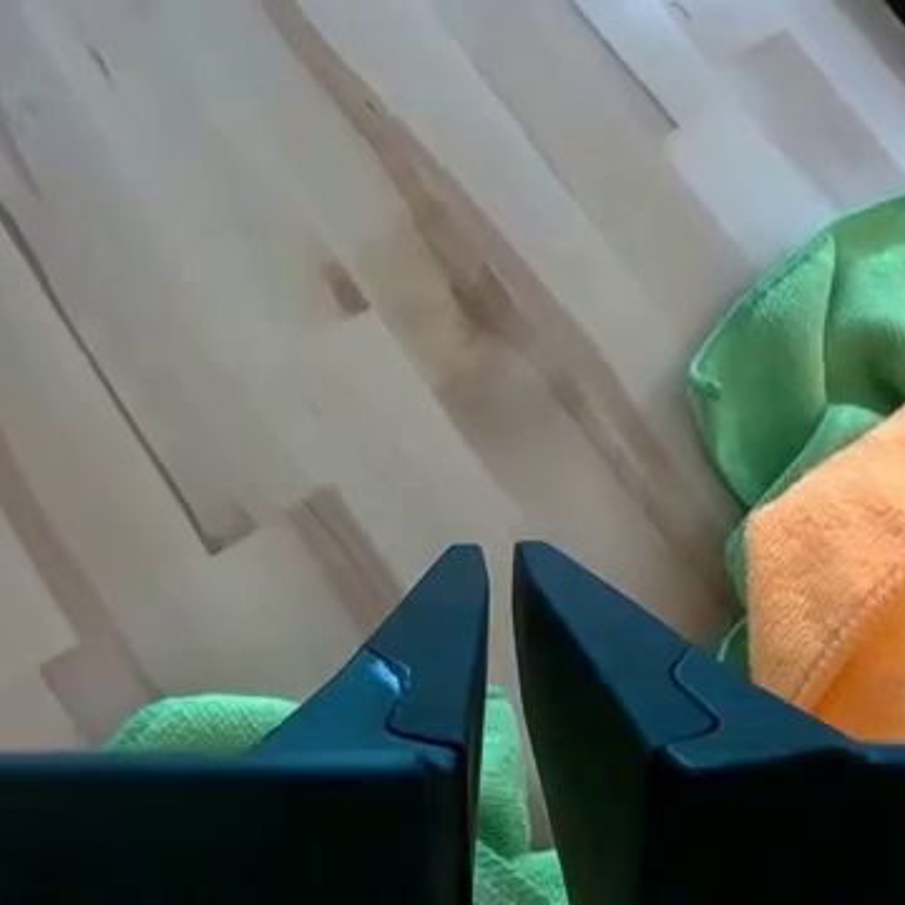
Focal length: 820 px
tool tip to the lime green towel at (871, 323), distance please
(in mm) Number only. 232
